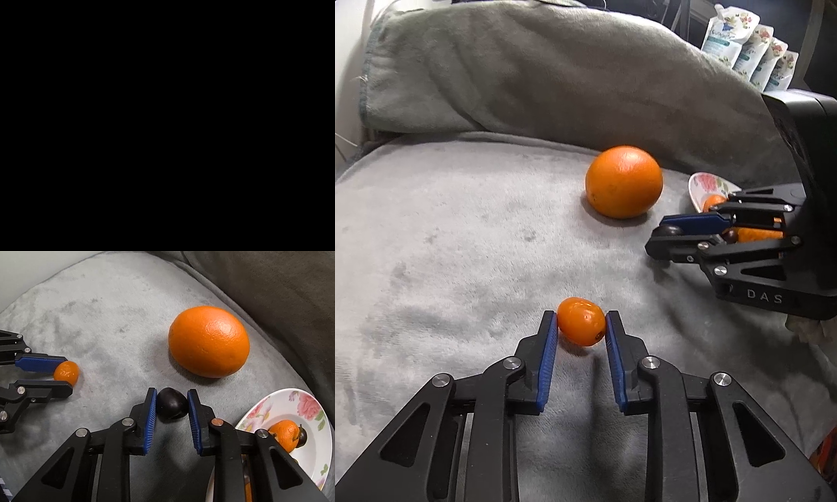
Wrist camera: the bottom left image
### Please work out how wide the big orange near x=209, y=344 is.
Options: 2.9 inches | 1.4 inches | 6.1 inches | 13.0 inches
2.9 inches

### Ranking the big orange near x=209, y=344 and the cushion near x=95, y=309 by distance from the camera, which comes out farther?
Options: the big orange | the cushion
the cushion

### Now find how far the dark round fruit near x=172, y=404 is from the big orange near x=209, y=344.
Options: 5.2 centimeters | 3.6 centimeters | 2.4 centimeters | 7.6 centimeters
5.2 centimeters

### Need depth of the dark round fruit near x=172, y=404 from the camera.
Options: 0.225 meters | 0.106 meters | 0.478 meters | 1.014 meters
0.106 meters

